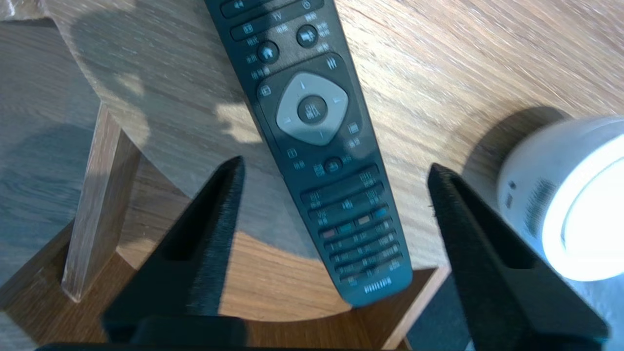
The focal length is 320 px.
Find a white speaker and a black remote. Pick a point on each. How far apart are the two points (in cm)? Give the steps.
White speaker: at (560, 194), depth ≈ 13.0 cm
Black remote: at (312, 146), depth ≈ 14.6 cm
Difference across the image ≈ 10.6 cm
Depth difference = 14.6 - 13.0 = 1.6 cm
Straight-line distance = sqrt(difference across the image^2 + depth difference^2) = sqrt(10.6^2 + 1.6^2) = 10.7 cm
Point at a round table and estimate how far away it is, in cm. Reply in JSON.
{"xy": [438, 59], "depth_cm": 16.3}
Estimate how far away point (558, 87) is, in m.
0.175
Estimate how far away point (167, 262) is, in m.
0.075
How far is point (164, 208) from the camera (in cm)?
27.4
